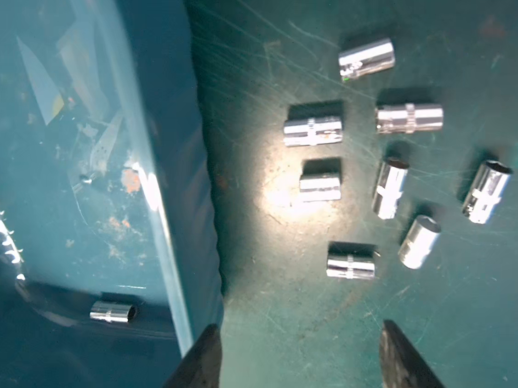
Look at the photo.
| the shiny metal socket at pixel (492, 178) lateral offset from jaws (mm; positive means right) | 86 |
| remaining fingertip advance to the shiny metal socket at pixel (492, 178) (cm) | 5.9 |
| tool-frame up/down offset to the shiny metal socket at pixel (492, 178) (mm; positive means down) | -27 |
